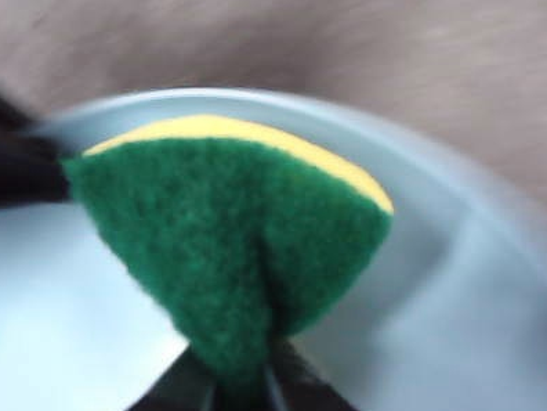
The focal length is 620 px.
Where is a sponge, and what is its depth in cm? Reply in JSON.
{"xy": [236, 235], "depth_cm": 13.8}
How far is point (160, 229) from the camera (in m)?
0.140
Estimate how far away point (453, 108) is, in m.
0.282
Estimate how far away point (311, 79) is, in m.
0.295
